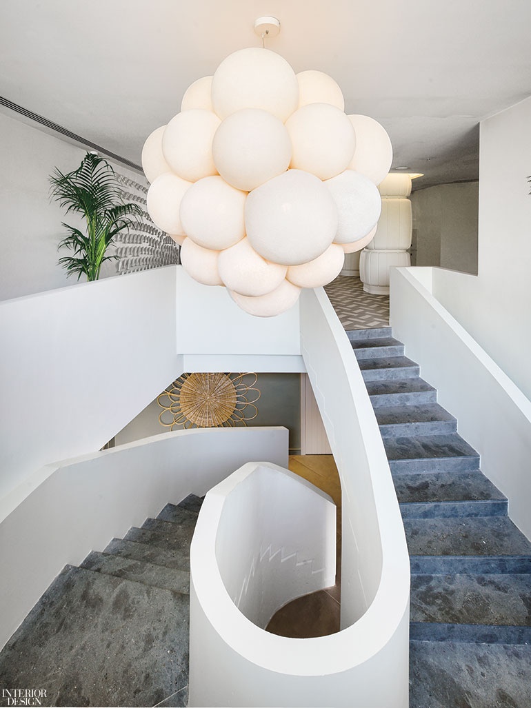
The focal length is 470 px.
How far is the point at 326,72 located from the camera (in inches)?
112

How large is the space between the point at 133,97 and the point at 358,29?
171cm

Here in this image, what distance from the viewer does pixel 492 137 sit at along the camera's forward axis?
3895mm

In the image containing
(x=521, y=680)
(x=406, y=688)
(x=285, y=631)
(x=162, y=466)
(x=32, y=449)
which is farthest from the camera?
(x=162, y=466)

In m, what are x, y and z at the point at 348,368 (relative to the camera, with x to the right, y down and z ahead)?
(0.58, 0.10, 3.30)

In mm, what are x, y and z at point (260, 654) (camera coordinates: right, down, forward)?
(-18, 1064, 1672)

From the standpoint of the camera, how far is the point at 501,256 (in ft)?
12.9

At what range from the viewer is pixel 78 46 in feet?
7.95

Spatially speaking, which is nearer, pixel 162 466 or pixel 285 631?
pixel 285 631

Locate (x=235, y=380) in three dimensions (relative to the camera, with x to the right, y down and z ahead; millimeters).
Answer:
(-563, 491, 8859)

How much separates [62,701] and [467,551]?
95.1 inches

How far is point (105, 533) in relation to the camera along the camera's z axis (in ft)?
12.1

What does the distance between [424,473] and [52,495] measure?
2.66m

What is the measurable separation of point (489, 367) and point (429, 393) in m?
0.87

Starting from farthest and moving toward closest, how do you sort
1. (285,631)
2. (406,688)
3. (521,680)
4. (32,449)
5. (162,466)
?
(162,466) → (285,631) → (32,449) → (521,680) → (406,688)

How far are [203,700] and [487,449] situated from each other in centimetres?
264

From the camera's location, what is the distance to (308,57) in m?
2.55

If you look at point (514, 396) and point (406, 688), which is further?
point (514, 396)

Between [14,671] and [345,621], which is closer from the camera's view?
[14,671]

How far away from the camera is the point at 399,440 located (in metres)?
3.94

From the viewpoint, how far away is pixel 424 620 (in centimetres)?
268

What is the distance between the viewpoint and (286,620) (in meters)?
4.29

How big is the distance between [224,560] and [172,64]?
2.75 metres
